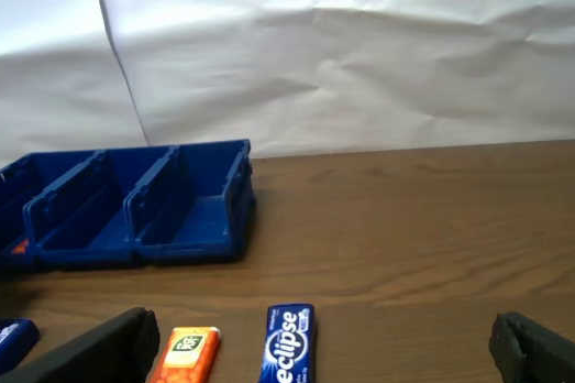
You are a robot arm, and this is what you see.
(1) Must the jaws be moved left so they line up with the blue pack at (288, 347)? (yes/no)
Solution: yes
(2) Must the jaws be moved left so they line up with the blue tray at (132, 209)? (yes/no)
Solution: yes
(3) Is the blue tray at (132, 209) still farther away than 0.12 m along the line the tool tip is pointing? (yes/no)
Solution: yes
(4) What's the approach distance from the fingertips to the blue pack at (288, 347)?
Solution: 10.6 cm
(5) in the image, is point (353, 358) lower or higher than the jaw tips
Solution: lower
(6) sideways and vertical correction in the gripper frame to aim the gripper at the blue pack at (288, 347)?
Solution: 3.1 cm to the left, then 14.2 cm down
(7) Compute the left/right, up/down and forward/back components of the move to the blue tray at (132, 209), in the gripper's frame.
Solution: 19.3 cm to the left, then 9.7 cm down, then 22.4 cm forward
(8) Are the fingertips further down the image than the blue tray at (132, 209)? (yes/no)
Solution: yes
